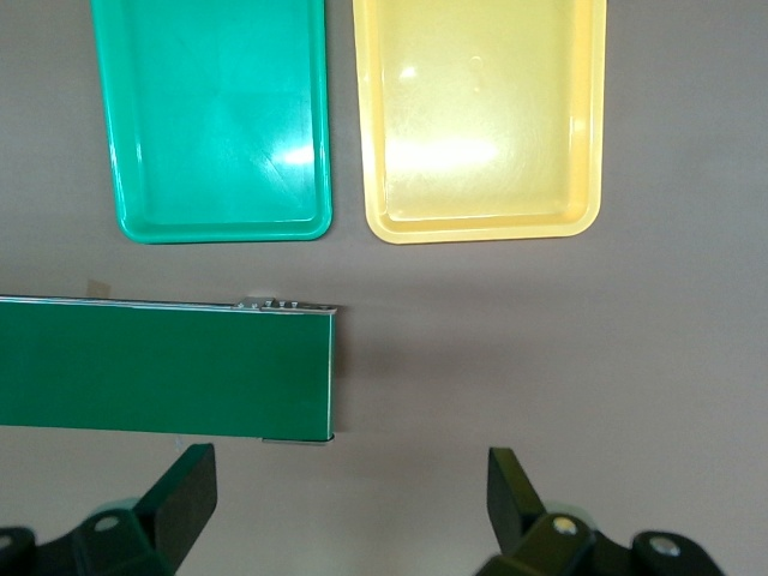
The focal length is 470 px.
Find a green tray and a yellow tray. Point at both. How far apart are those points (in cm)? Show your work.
Green tray: pixel (214, 83), depth ≈ 53.3 cm
Yellow tray: pixel (481, 90), depth ≈ 52.5 cm
Gap in the image plane ≈ 30.8 cm
Depth gap = 53.3 − 52.5 = 0.8 cm
Total distance = √(gap in the image plane² + depth gap²) = √(30.8² + 0.8²) = 30.8 cm
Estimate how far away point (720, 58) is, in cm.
51.3
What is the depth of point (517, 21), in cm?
51.1
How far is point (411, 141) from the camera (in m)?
0.54
